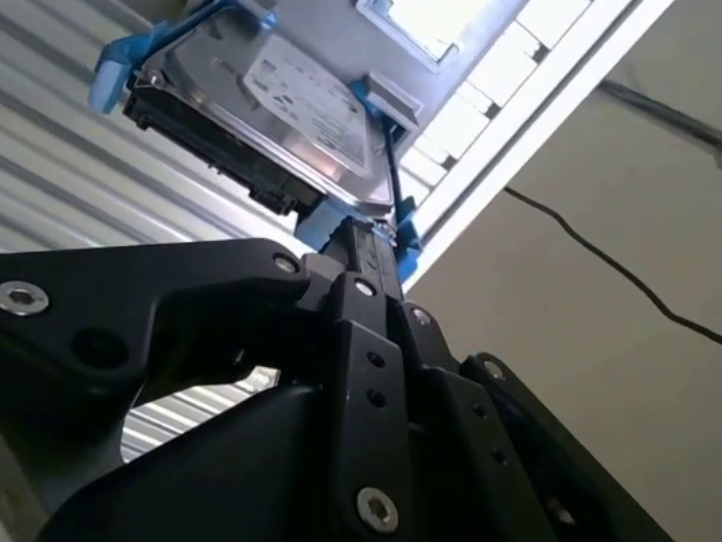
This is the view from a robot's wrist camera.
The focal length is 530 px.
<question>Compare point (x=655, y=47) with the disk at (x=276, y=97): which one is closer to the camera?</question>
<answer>the disk at (x=276, y=97)</answer>
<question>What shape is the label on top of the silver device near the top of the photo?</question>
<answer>Roughly rectangular</answer>
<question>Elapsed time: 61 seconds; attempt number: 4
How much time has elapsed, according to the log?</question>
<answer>The elapsed time is 61 seconds.</answer>
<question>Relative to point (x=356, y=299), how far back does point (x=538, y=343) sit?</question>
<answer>1375 millimeters</answer>
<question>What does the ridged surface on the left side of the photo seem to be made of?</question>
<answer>Shiny metal</answer>
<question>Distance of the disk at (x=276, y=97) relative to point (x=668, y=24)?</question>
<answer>1111 millimeters</answer>
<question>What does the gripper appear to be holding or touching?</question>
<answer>The gripper's tips are at the edge of the blue bracket around a hard drive.</answer>
